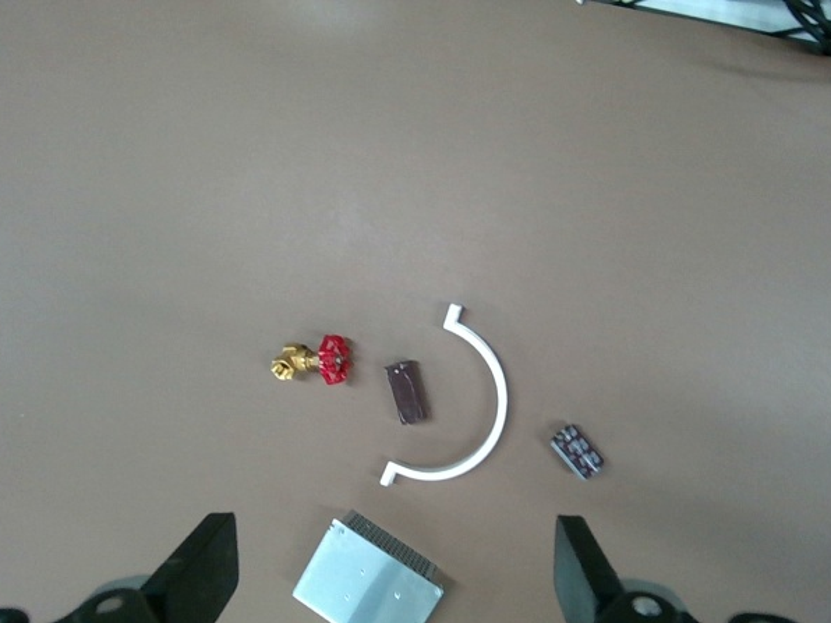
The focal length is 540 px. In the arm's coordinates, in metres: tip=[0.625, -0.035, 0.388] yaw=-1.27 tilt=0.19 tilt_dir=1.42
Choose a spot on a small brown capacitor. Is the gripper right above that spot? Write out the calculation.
Small brown capacitor: pixel (409, 392)
Where the gripper would land: (487, 398)
Offset right in the picture ≈ -0.077 m
Offset up in the picture ≈ 0.009 m
Picture right, in the arm's axes = (cos(yaw), sin(yaw)) = (cos(-1.27), sin(-1.27)) = (0.296, -0.955)
Picture up, in the arm's axes = (-sin(yaw), cos(yaw)) = (0.955, 0.296)
Move = offset right · picture right + offset up · picture up = -0.077 · (0.296, -0.955) + 0.009 · (0.955, 0.296) = (-0.014, 0.076) m
Goal = tip + move = (0.625, -0.035) + (-0.014, 0.076) = (0.611, 0.041) m
Length of the move = √((-0.014)² + 0.076²) = 0.077 m
Lined up (within 0.02 m)? 0.077 ≥ 0.02, so no
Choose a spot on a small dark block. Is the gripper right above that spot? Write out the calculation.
Small dark block: pixel (577, 452)
Where the gripper would land: (487, 398)
Offset right in the picture ≈ 0.086 m
Offset up in the picture ≈ -0.049 m
Picture right, in the arm's axes = (cos(yaw), sin(yaw)) = (cos(-1.27), sin(-1.27)) = (0.296, -0.955)
Picture up, in the arm's axes = (-sin(yaw), cos(yaw)) = (0.955, 0.296)
Move = offset right · picture right + offset up · picture up = 0.086 · (0.296, -0.955) + (-0.049) · (0.955, 0.296) = (-0.021, -0.097) m
Goal = tip + move = (0.625, -0.035) + (-0.021, -0.097) = (0.604, -0.132) m
Length of the move = √((-0.021)² + (-0.097)²) = 0.099 m
Lined up (within 0.02 m)? 0.099 ≥ 0.02, so no
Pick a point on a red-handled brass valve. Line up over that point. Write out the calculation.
Red-handled brass valve: pixel (317, 363)
Where the gripper would land: (487, 398)
Offset right in the picture ≈ -0.172 m
Offset up in the picture ≈ 0.040 m
Picture right, in the arm's axes = (cos(yaw), sin(yaw)) = (cos(-1.27), sin(-1.27)) = (0.296, -0.955)
Picture up, in the arm's axes = (-sin(yaw), cos(yaw)) = (0.955, 0.296)
Move = offset right · picture right + offset up · picture up = -0.172 · (0.296, -0.955) + 0.040 · (0.955, 0.296) = (-0.013, 0.176) m
Goal = tip + move = (0.625, -0.035) + (-0.013, 0.176) = (0.612, 0.141) m
Length of the move = √((-0.013)² + 0.176²) = 0.176 m
Already lined up (within 0.02 m)? 0.176 ≥ 0.02, so no
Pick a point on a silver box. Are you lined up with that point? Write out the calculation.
Silver box: pixel (368, 588)
Where the gripper would land: (487, 398)
Offset right in the picture ≈ -0.122 m
Offset up in the picture ≈ -0.189 m
Picture right, in the arm's axes = (cos(yaw), sin(yaw)) = (cos(-1.27), sin(-1.27)) = (0.296, -0.955)
Picture up, in the arm's axes = (-sin(yaw), cos(yaw)) = (0.955, 0.296)
Move = offset right · picture right + offset up · picture up = -0.122 · (0.296, -0.955) + (-0.189) · (0.955, 0.296) = (-0.217, 0.061) m
Goal = tip + move = (0.625, -0.035) + (-0.217, 0.061) = (0.408, 0.026) m
Length of the move = √((-0.217)² + 0.061²) = 0.225 m
Lined up (within 0.02 m)? 0.225 ≥ 0.02, so no
